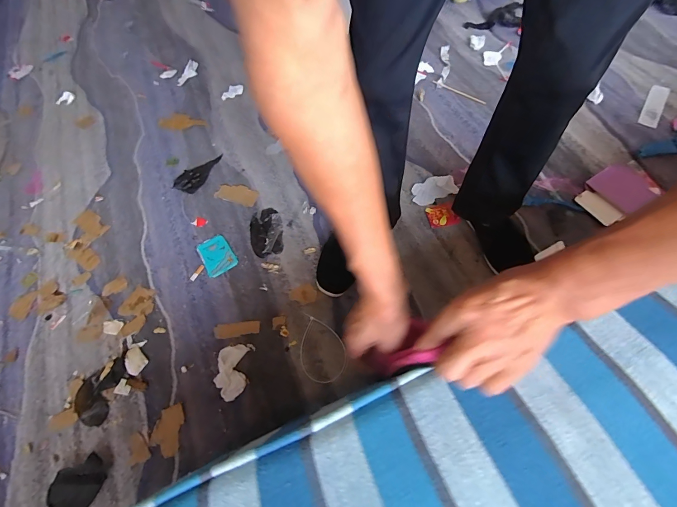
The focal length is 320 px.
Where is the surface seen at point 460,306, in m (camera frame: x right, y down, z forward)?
(0.101, 0.044, 0.265)

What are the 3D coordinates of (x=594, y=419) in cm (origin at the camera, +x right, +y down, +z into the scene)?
(21.1, 13.7, 26.3)

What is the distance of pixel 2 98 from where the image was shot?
109.5 cm

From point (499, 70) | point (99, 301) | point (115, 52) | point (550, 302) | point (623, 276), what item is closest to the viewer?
point (623, 276)

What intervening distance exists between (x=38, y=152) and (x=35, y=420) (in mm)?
790

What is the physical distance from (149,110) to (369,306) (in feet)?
3.657

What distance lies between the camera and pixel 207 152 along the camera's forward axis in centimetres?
96.5

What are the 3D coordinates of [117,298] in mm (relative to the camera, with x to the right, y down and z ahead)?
(-521, 106, 754)

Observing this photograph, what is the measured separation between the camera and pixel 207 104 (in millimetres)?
1070

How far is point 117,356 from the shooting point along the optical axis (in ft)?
2.252

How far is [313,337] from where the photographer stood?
703 millimetres

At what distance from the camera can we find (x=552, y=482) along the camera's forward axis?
246 mm

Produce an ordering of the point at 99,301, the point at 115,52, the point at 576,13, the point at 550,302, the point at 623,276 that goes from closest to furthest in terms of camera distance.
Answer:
the point at 623,276 → the point at 550,302 → the point at 576,13 → the point at 99,301 → the point at 115,52

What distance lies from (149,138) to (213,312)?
63.4 centimetres

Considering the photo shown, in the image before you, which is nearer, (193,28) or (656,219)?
(656,219)

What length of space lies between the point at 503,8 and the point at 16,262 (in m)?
1.683

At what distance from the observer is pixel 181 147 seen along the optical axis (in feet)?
3.197

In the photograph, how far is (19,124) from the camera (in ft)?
3.404

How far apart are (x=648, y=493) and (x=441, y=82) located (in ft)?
3.526

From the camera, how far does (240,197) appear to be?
889mm

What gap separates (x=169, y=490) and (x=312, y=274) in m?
0.527

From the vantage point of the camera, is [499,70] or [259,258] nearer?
[259,258]

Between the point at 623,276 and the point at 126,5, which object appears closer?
the point at 623,276
